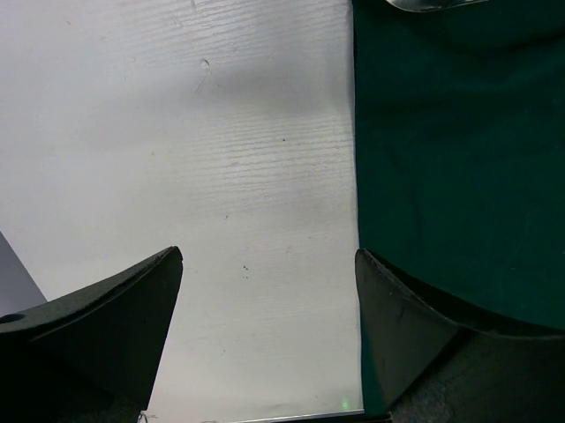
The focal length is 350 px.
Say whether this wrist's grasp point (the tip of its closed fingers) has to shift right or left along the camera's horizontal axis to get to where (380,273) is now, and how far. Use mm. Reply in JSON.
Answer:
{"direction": "right", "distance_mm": 37}

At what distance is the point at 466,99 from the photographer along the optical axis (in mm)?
213

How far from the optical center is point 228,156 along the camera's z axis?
24.3 cm

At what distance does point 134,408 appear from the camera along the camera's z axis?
0.336 ft

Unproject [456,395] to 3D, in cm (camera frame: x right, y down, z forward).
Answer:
(3.3, 3.4, 6.5)

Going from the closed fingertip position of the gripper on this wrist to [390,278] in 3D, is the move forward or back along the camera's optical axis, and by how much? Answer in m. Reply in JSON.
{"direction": "back", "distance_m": 0.045}

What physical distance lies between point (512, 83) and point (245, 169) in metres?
0.176

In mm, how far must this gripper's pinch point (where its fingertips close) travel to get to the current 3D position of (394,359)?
68

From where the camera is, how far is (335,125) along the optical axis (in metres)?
0.233

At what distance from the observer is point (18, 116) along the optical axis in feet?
0.749

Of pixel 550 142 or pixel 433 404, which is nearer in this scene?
pixel 433 404

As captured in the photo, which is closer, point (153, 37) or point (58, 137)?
point (153, 37)

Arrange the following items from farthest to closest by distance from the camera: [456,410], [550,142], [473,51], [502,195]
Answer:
[502,195] > [550,142] > [473,51] > [456,410]

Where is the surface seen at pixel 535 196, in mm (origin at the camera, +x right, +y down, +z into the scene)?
(191, -14, 258)

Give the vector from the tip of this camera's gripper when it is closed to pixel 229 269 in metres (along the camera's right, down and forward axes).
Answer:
(-0.038, 0.028, 0.145)

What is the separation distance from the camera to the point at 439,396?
0.071m

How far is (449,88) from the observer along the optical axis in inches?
8.23

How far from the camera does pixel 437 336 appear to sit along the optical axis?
0.072 meters

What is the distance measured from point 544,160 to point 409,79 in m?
0.123

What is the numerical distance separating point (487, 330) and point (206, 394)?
1.275 ft

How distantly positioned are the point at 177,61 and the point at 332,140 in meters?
0.111

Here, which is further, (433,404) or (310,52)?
(310,52)

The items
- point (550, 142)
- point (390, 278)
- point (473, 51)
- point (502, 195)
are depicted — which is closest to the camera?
point (390, 278)

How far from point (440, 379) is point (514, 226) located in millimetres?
253

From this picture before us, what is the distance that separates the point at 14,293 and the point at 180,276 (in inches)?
10.12

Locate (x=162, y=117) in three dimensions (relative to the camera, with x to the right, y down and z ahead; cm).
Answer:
(-7.8, -6.5, 22.9)

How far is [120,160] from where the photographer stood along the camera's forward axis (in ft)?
0.802
